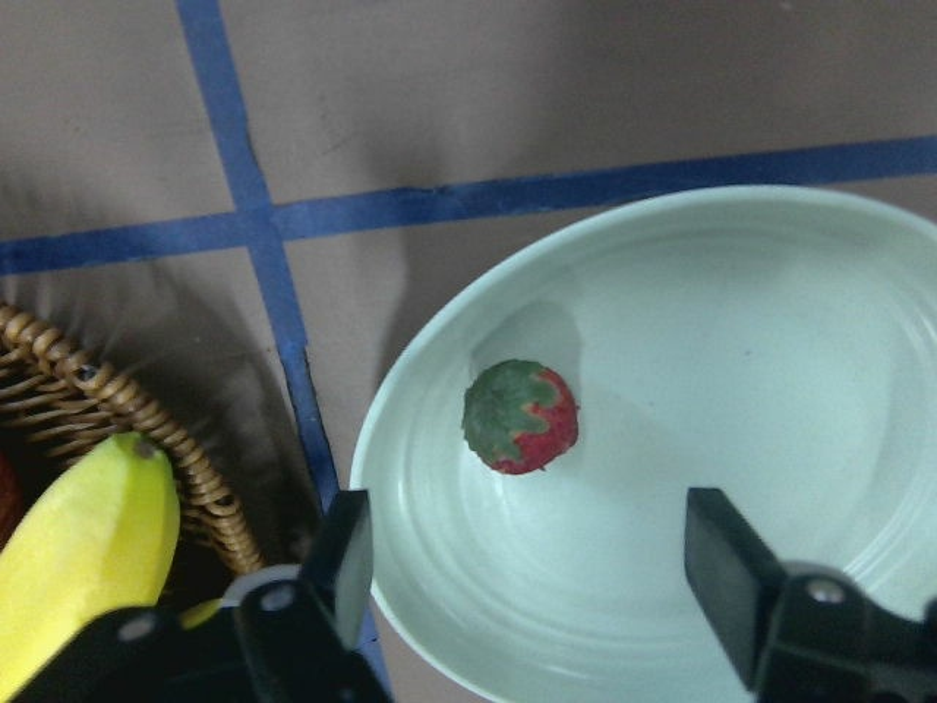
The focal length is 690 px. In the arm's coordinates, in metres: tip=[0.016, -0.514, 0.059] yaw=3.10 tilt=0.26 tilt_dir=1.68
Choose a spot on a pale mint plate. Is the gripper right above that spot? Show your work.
Pale mint plate: at (740, 337)
Spot straight below the gripper: (522, 460)
Gap right in the picture ≈ 0.062 m
Gap up in the picture ≈ 0.023 m
Picture right, in the arm's axes = (cos(yaw), sin(yaw)) = (cos(3.10), sin(3.10)) = (-0.999, 0.042)
Picture up, in the arm's axes = (-sin(yaw), cos(yaw)) = (-0.042, -0.999)
Move = gap right * picture right + gap up * picture up = 0.062 * (-0.999, 0.042) + 0.023 * (-0.042, -0.999) = (-0.063, -0.020) m
New position = tip + move = (0.016, -0.514) + (-0.063, -0.020) = (-0.047, -0.534) m
Distance to move = sqrt((-0.063)^2 + (-0.020)^2) = 0.066 m
Lined up (within 0.02 m)? 0.066 >= 0.02, so no
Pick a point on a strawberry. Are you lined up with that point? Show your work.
Strawberry: at (519, 418)
Spot straight below the gripper: (522, 460)
Gap right in the picture ≈ 0.000 m
Gap up in the picture ≈ 0.012 m
Picture right, in the arm's axes = (cos(yaw), sin(yaw)) = (cos(3.10), sin(3.10)) = (-0.999, 0.042)
Picture up, in the arm's axes = (-sin(yaw), cos(yaw)) = (-0.042, -0.999)
Move = gap right * picture right + gap up * picture up = 0.000 * (-0.999, 0.042) + 0.012 * (-0.042, -0.999) = (-0.001, -0.012) m
New position = tip + move = (0.016, -0.514) + (-0.001, -0.012) = (0.015, -0.526) m
Distance to move = sqrt((-0.001)^2 + (-0.012)^2) = 0.012 m
Lined up (within 0.02 m)? 0.012 < 0.02, so yes
